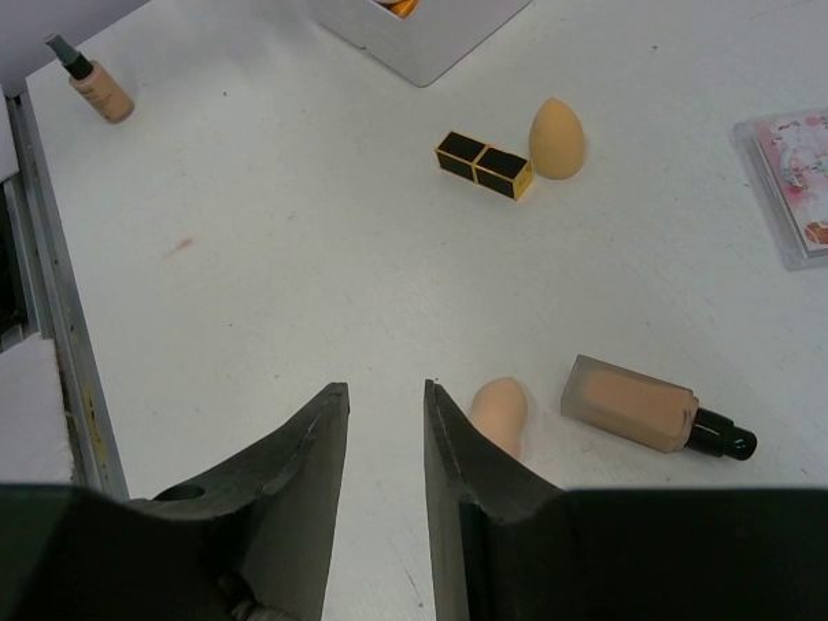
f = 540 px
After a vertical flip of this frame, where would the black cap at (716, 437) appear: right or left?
right
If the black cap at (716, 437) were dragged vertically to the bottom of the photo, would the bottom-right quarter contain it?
yes
